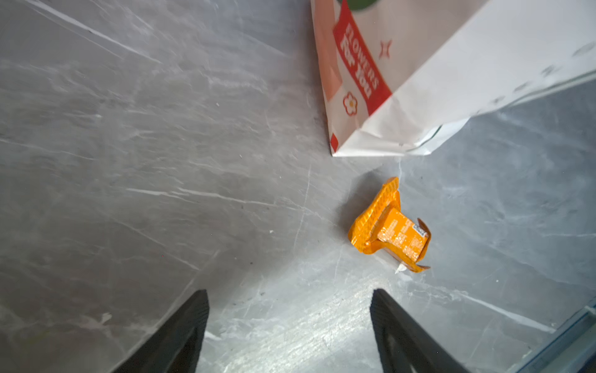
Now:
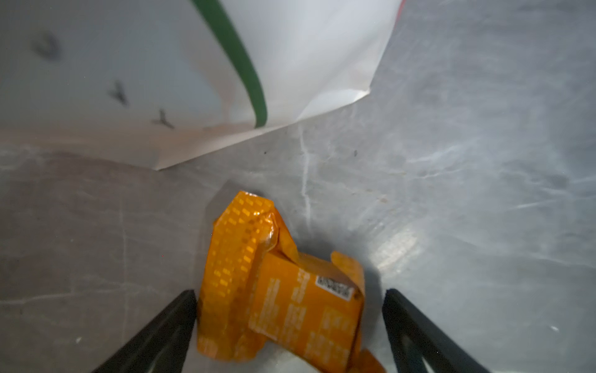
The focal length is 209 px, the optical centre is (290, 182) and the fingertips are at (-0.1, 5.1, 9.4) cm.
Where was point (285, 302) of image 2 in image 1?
[397, 231]
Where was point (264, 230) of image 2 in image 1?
[393, 198]
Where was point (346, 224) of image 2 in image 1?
[415, 209]
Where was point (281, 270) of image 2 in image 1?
[399, 217]
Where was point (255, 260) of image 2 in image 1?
[386, 209]
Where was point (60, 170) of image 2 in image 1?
[283, 140]
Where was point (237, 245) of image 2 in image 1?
[383, 198]
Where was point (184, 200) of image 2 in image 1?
[342, 175]
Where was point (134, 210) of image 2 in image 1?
[316, 172]
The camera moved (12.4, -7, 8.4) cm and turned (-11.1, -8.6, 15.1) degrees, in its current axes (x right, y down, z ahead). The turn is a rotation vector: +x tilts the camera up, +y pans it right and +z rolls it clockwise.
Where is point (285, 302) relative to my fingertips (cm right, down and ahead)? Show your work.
Match in image 1: (397, 231)
Lens distortion: small
Corrected for the turn = (397, 231) rotated by (11.1, 8.6, -15.1) degrees = (443, 157)
Disparity in x = 443 − 285 = 158 px
Pixels from centre = 443 − 290 = 153 px
Depth = (focal length × move right − pixels from centre × move ahead) / disparity = (209 × 12.4 − 153 × 8.4) / 158 = (2591.6 − 1285.2) / 158 = 1306.4 / 158 = 8.3 cm
Right of the camera ≈ -0.2 cm
Down from the camera ≈ 4.4 cm
From the fingertips = (right, down, depth) − fingertips = (-0.2, 4.4, 8.3) − (-0.1, 5.1, 9.4) = (-0.1, -0.7, -1.1) cm
Is that point where the fingertips would close? maybe
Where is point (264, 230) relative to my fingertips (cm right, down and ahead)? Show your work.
Match in image 1: (393, 198)
Lens distortion: small
Corrected for the turn = (393, 198) rotated by (11.1, 8.6, -15.1) degrees = (433, 122)
Disparity in x = 433 − 264 = 169 px
Pixels from centre = 433 − 290 = 143 px
Depth = (focal length × move right − pixels from centre × move ahead) / disparity = (209 × 12.4 − 143 × 8.4) / 169 = (2591.6 − 1201.2) / 169 = 1390.4 / 169 = 8.2 cm
Right of the camera = (x − centre x) × depth / focal length = (264 − 290) × 8.2 / 209 = -1.0 cm
Down from the camera = (y − centre y) × depth / focal length = (230 − 182) × 8.2 / 209 = 1.9 cm
From the fingertips = (right, down, depth) − fingertips = (-1.0, 1.9, 8.2) − (-0.1, 5.1, 9.4) = (-0.9, -3.2, -1.2) cm
Is that point where the fingertips would close? no
